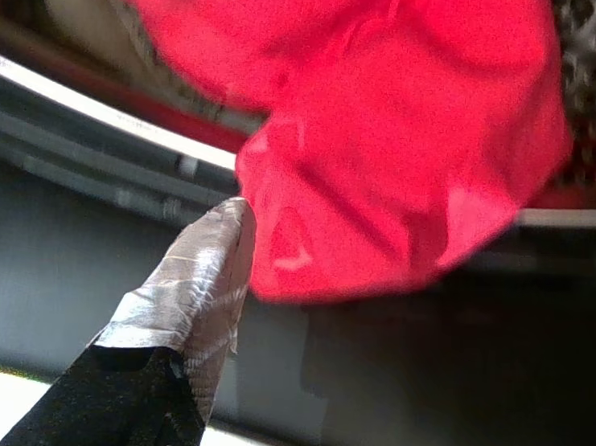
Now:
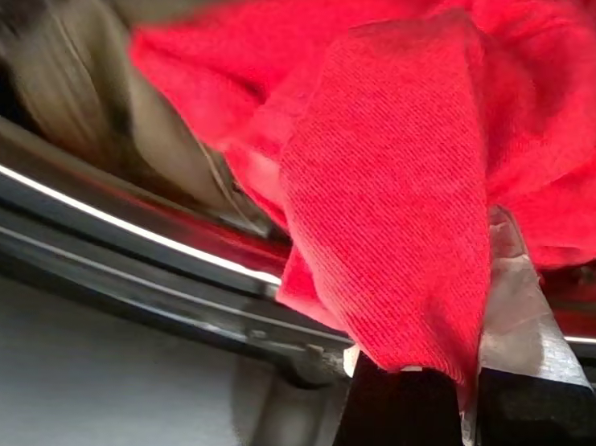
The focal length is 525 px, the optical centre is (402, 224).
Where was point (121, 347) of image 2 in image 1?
[5, 203]
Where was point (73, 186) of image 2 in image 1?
out of view
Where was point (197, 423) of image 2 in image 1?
[87, 287]
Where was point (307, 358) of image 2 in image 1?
hidden
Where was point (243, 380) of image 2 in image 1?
[140, 247]
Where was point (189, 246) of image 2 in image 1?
[89, 106]
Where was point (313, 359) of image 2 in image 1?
hidden
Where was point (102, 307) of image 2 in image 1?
out of view
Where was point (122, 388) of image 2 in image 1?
[6, 245]
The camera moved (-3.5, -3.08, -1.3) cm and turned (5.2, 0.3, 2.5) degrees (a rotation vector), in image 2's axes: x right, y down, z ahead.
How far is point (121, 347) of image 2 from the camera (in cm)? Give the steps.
In image 1: (5, 203)
Lens distortion: small
Without the rotation = (5, 203) rotated by (-5.2, -0.3, -2.5) degrees = (0, 268)
Disparity in x = 0 - 121 = -121 px
Pixels from centre = 0 - 402 = -402 px
Depth = (focal length * move right - pixels from centre * move ahead) / disparity = (525 * (-3.5) - (-402) * (-1.3)) / (-121) = (-1837.5 - 522.6) / (-121) = -2360.1 / (-121) = 19.5 cm
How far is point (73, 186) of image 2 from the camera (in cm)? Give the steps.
In image 1: out of view, so can't triangulate
Depth ≈ 20.7 cm
